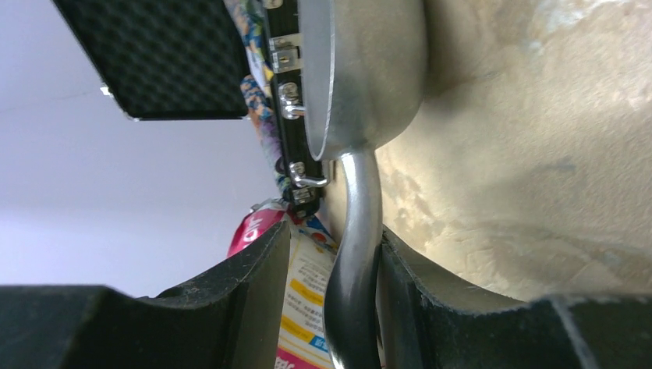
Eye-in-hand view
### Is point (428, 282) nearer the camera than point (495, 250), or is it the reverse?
Closer: point (428, 282)

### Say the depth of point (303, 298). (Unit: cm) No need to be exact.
It's roughly 32 cm from the lens.

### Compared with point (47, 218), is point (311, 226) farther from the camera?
no

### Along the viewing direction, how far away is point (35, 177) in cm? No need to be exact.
78 cm.

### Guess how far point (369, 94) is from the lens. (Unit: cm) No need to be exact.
The camera is 11 cm from point (369, 94).

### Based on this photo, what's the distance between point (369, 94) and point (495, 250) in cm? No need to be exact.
Straight line: 8 cm.

